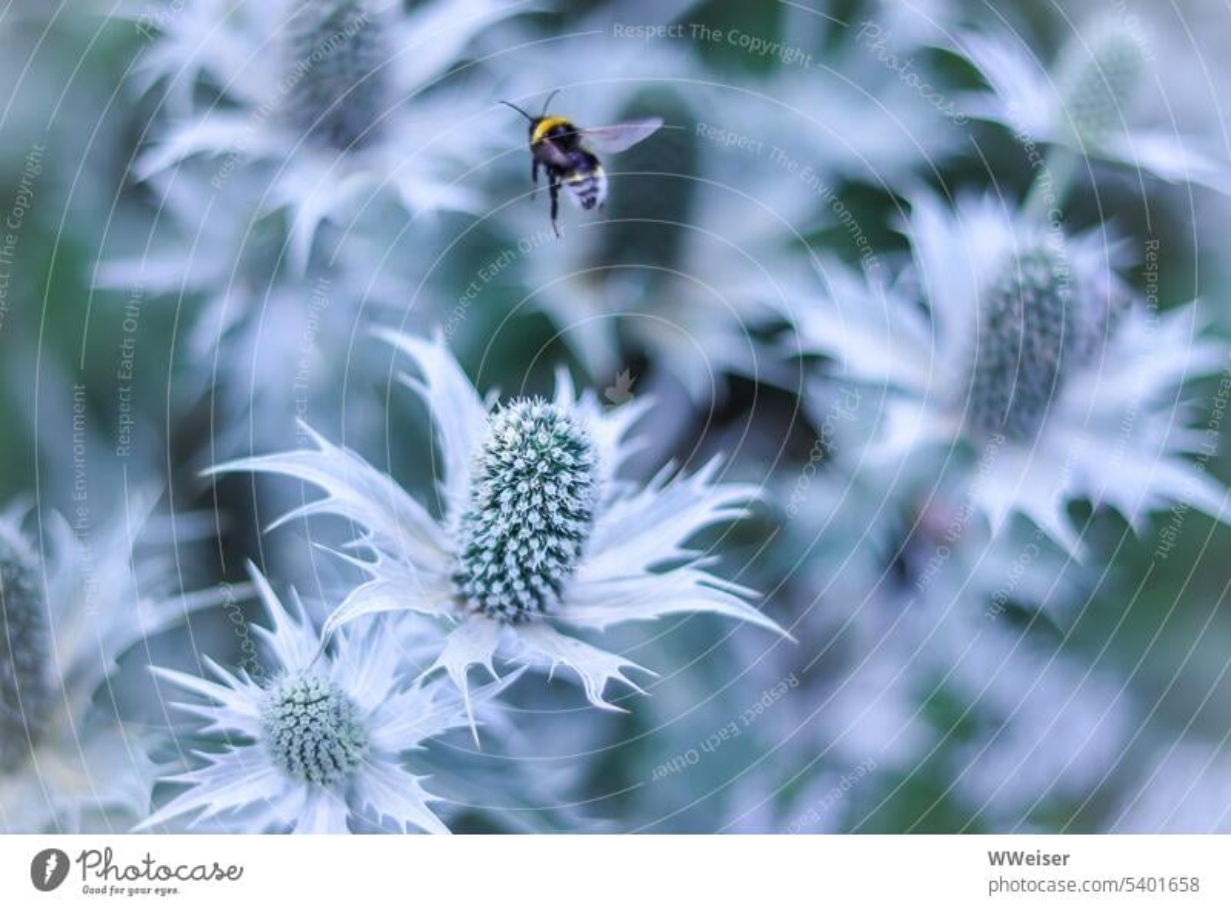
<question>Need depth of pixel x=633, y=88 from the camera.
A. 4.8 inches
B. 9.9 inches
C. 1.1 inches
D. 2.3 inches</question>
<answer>B</answer>
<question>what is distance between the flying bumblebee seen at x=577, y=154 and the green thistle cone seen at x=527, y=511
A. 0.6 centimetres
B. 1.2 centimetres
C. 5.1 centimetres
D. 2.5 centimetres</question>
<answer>C</answer>
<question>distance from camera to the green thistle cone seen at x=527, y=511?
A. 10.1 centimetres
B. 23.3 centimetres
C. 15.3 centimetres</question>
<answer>B</answer>
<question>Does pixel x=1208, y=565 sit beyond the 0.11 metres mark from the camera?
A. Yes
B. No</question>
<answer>A</answer>
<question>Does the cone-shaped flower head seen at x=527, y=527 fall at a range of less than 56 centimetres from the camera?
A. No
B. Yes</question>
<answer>B</answer>
